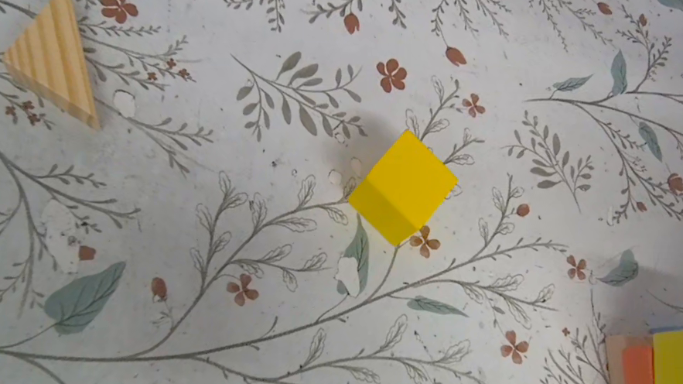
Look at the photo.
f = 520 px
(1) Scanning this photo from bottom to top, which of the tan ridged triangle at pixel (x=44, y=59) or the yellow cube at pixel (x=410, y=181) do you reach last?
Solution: the tan ridged triangle
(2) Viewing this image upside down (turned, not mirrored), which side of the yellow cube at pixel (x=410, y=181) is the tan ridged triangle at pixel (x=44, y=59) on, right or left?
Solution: right
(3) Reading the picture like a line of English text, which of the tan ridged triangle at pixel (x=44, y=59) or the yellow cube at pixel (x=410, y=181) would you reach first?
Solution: the tan ridged triangle
